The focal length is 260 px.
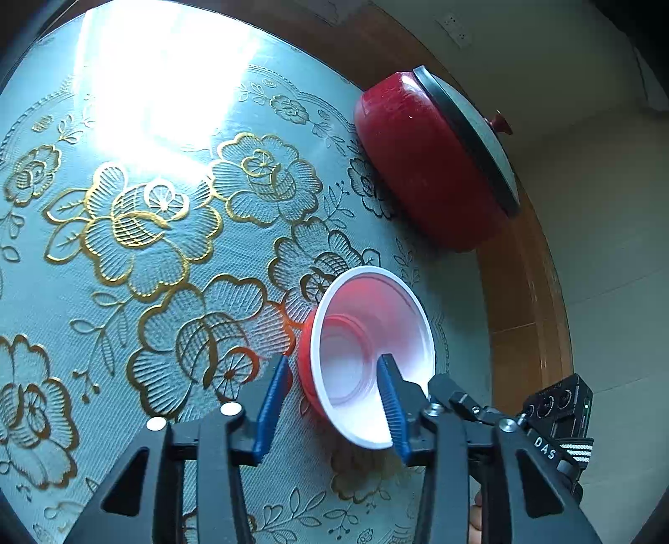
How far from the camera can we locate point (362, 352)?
0.684 feet

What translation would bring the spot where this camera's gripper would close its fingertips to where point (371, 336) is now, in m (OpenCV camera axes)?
(0.031, 0.002, 0.077)

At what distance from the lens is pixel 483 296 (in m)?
0.470

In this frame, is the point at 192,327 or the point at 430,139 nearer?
the point at 192,327

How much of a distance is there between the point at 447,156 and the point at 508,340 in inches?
39.26

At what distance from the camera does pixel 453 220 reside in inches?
12.60

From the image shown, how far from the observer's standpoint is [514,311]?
0.937m

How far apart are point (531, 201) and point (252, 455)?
142.7 centimetres

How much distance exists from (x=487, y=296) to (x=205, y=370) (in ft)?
4.029

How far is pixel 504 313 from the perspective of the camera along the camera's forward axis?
975 mm

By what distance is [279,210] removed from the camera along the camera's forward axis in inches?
8.11

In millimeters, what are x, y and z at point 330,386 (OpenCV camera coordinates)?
(-3, 71, 184)

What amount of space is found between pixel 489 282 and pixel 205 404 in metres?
1.255

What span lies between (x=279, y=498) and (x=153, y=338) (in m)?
0.138

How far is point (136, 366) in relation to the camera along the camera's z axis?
0.364 feet

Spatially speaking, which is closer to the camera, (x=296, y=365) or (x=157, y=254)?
(x=157, y=254)

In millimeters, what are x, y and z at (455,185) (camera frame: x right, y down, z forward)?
(153, -133, 276)

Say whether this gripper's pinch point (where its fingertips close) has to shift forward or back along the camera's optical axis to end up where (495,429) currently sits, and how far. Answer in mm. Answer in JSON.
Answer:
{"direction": "back", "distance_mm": 67}

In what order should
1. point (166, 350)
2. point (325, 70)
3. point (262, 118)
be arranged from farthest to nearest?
point (325, 70) > point (262, 118) > point (166, 350)

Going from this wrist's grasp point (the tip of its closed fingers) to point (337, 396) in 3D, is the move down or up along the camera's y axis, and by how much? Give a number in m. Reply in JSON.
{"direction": "down", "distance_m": 0.045}

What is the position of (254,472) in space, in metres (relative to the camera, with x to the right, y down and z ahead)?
(-0.053, 0.120, 0.134)

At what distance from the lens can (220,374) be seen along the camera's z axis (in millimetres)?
143

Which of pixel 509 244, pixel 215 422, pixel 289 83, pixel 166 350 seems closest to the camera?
pixel 215 422

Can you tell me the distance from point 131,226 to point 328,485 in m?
0.237

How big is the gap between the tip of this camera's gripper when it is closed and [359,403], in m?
0.074

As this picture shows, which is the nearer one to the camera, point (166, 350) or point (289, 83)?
point (166, 350)

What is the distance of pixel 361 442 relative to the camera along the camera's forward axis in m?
0.123
